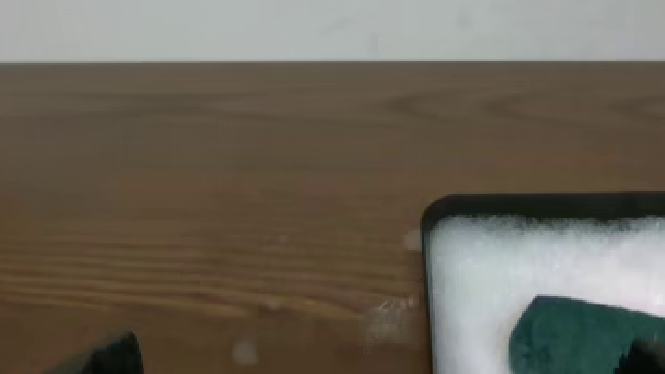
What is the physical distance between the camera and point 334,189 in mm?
427

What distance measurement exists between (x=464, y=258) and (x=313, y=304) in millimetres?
86

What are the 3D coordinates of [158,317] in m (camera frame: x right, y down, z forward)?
(-0.093, 0.070, 0.339)

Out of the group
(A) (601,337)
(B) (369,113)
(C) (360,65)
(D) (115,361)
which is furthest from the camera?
(C) (360,65)

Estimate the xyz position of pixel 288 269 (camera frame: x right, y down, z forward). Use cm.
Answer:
(-2.5, 4.8, 36.2)

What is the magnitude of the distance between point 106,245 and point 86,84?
28.8 centimetres

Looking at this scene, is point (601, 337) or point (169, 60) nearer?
point (601, 337)

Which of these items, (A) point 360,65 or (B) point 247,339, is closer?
(B) point 247,339

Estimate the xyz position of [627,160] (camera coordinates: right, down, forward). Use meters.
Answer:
(0.218, -0.020, 0.427)

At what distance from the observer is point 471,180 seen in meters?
0.424

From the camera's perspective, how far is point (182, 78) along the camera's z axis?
0.616 metres

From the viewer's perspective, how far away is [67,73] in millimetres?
653

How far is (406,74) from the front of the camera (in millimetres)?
584

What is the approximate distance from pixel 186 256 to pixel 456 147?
8.49 inches

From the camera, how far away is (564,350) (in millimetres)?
256

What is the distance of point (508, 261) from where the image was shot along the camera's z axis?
0.316 meters

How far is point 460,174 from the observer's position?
16.91 inches

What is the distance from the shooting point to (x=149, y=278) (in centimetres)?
36.7

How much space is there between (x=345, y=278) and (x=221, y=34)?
355 mm

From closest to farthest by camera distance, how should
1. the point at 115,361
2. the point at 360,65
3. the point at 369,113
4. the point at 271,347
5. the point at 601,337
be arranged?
the point at 115,361
the point at 601,337
the point at 271,347
the point at 369,113
the point at 360,65

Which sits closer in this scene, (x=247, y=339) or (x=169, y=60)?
(x=247, y=339)

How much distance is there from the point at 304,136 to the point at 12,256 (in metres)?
0.221

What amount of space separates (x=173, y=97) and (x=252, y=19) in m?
0.110
